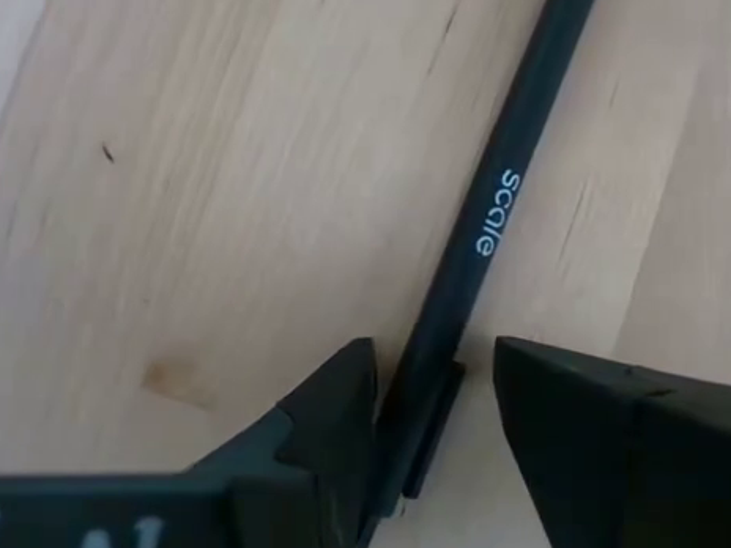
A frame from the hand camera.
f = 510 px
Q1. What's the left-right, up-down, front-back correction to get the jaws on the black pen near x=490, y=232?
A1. right by 0.007 metres, up by 0.029 metres, back by 0.001 metres

